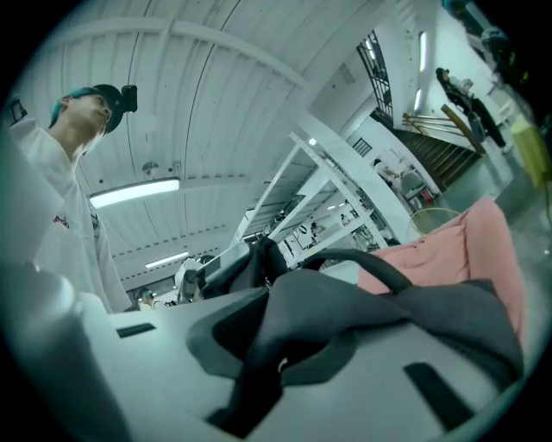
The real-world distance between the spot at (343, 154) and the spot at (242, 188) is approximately 220 cm.
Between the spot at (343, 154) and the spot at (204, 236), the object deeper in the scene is the spot at (204, 236).
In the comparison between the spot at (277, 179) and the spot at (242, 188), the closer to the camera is the spot at (277, 179).
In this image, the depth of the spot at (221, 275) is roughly 15 cm.
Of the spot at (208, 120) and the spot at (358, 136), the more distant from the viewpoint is the spot at (358, 136).
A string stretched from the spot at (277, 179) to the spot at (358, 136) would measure 696 cm.
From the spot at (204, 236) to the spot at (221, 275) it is 390 cm.
